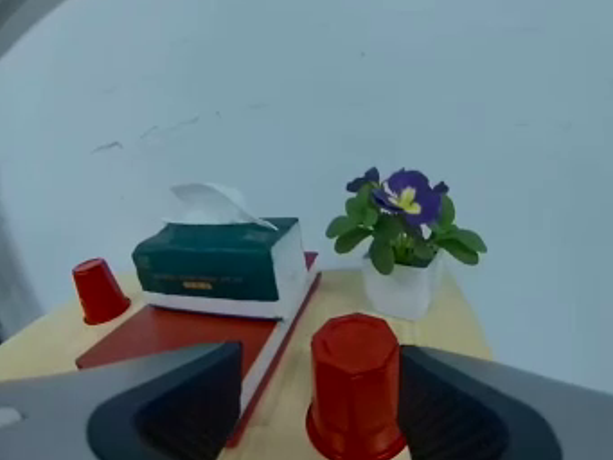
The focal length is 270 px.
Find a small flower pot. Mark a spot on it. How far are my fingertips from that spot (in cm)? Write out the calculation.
Where the fingertips would meet: pixel (302, 340), depth ≈ 10.7 cm
Small flower pot: pixel (407, 291), depth ≈ 23.8 cm
Forward = object depth - fingertip depth = 23.8 - 10.7 = 13.1 cm
Right of the fingertips ≈ 8.8 cm
Down from the fingertips ≈ 2.0 cm
Straight-line distance = √(forward² + right² + down²) = √(13.1² + 8.8² + 2.0²) = 15.9 cm
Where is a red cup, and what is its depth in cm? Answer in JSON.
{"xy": [351, 423], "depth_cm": 12.6}
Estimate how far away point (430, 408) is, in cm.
6.3
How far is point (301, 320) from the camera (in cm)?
27.8
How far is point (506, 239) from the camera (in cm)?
36.4
